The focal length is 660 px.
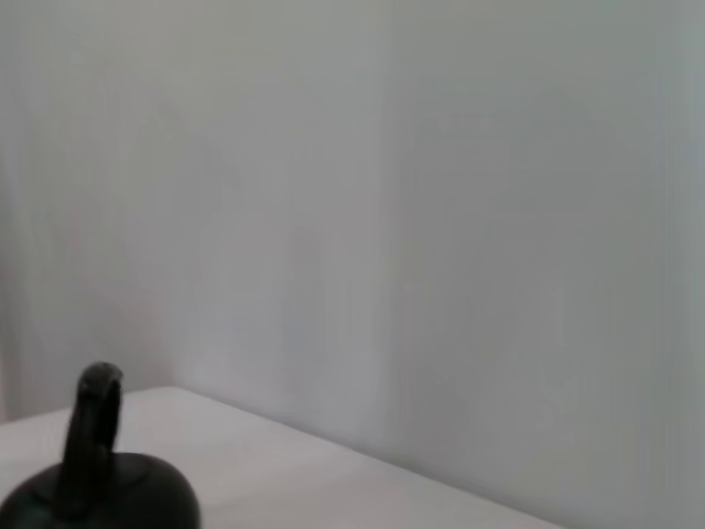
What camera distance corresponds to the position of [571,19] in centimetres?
45.7

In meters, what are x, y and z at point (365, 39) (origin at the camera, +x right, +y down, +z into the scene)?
(0.005, -0.198, 0.584)

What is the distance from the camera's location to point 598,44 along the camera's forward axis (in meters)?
0.44

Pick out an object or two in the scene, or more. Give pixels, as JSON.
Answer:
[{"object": "teapot", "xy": [100, 497]}]

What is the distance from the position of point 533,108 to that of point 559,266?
0.12 metres

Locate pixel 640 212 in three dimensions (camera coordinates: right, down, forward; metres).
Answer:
(0.182, -0.035, 0.437)

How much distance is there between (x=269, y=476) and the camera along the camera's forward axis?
1.992 feet

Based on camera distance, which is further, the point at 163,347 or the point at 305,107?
the point at 163,347

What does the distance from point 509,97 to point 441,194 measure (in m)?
0.10

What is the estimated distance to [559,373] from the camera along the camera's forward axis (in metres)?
0.50

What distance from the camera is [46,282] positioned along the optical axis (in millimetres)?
1141

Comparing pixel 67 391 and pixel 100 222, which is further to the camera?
pixel 67 391

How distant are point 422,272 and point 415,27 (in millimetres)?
203

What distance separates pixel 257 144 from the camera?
701mm

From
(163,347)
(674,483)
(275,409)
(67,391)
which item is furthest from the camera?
(67,391)

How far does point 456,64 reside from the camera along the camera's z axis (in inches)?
20.64

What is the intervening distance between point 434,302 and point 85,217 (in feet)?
2.13

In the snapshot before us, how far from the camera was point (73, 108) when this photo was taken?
0.97 m
